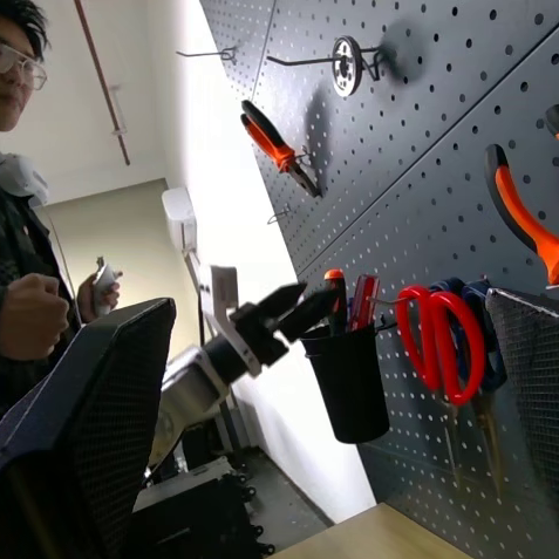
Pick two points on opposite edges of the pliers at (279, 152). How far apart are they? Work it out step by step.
Physical size ≈ 15.5 cm
Edge pixels: (241, 105), (315, 196)
Apparent size = √((315 − 241)² + (196 − 105)²) = 117 px
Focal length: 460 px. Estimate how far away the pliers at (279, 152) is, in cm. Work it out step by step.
Distance from the camera = focal length × physical size / apparent size = 460 × 15.5 / 117 = 60.9 cm
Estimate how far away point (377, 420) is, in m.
0.479
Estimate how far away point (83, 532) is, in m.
0.063
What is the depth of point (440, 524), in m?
0.542
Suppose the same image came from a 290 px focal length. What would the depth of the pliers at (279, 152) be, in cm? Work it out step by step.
Distance from the camera = focal length × physical size / apparent size = 290 × 15.5 / 117 = 38.4 cm
